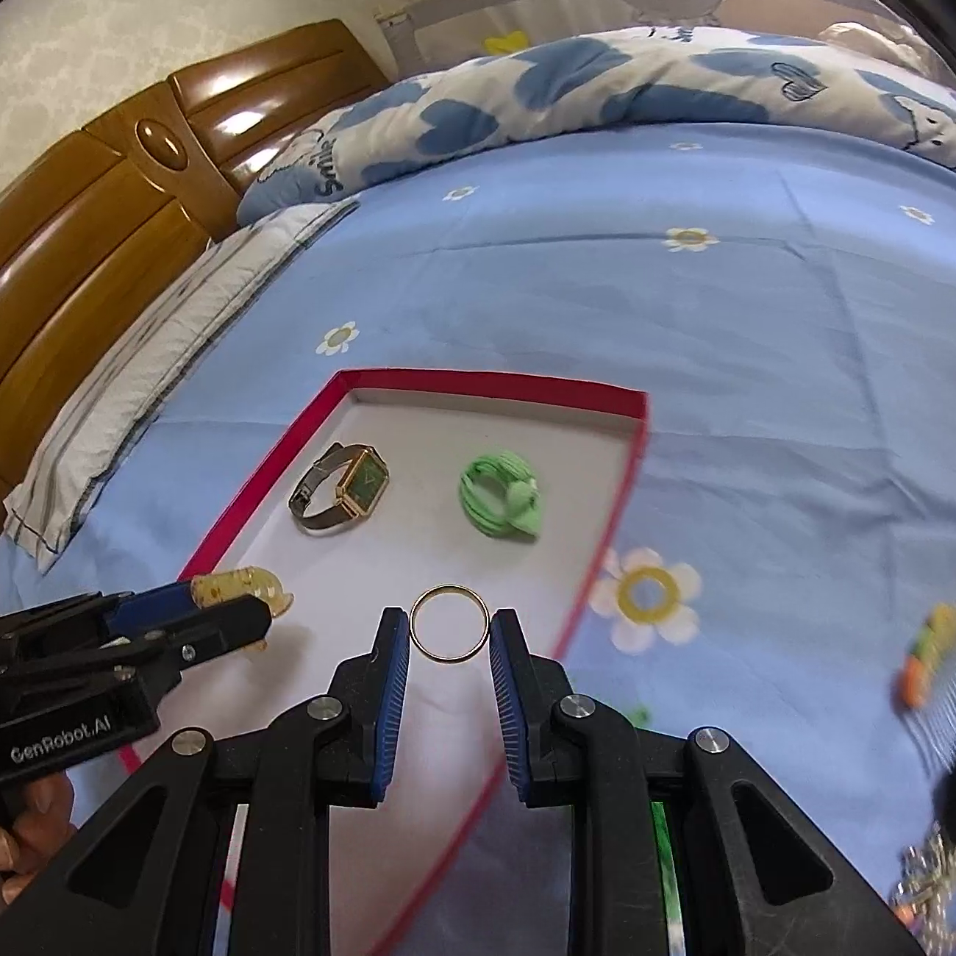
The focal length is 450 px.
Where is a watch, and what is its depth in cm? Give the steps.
Location: (363, 482)
Endpoints: (302, 527), (377, 452)
Size in the image = sqrt((377 - 302)**2 + (527 - 452)**2) = 106 px
Real size ~ 6.0 cm
Distance from the camera = focal length * real size / size in the image = 450 * 6.0 / 106 = 25.5 cm
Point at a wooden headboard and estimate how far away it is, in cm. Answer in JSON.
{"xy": [102, 257], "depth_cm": 64.4}
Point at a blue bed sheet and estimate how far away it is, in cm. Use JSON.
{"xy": [785, 396], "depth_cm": 18.4}
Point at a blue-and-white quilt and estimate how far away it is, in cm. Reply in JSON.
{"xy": [457, 124], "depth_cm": 56.9}
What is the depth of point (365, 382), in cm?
30.3
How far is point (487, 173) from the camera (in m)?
0.527
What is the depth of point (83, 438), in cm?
44.3
